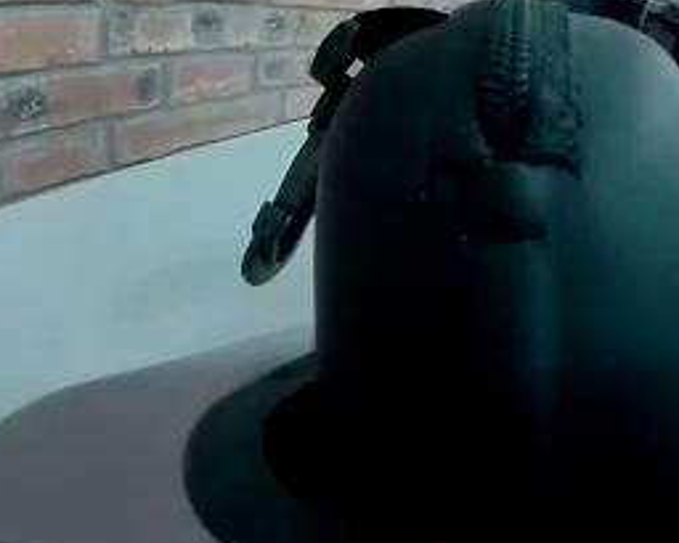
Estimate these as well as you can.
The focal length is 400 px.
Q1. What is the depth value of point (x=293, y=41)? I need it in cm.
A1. 51.2 cm.

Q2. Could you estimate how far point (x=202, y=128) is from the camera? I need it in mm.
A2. 513 mm.

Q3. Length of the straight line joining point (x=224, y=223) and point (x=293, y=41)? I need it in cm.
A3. 26.2 cm.

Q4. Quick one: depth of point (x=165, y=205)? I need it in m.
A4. 0.452 m.

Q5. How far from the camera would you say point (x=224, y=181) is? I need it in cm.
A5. 49.9 cm.

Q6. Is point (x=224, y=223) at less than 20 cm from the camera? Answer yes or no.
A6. No.

